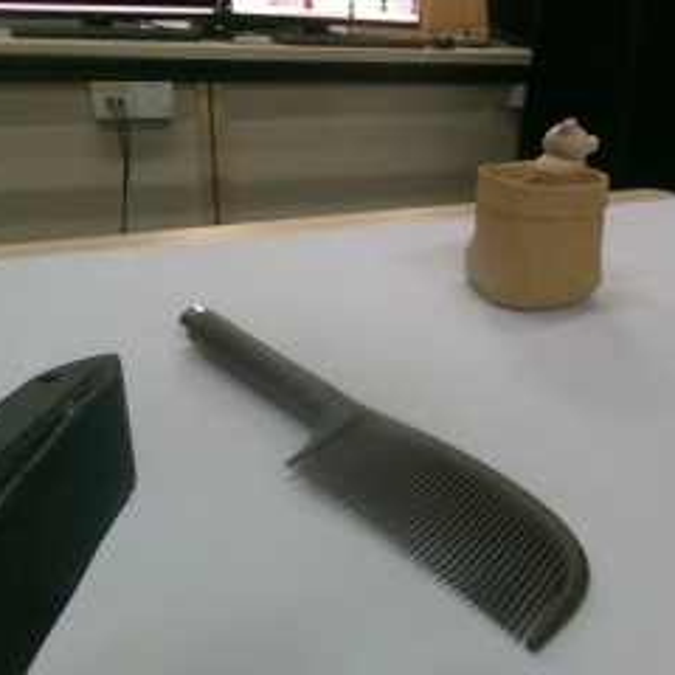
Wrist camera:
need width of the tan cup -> 7.2 centimeters
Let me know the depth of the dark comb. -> 21.6 centimeters
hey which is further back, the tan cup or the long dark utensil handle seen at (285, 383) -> the tan cup
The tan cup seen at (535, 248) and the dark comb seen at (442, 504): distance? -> 18.9 centimeters
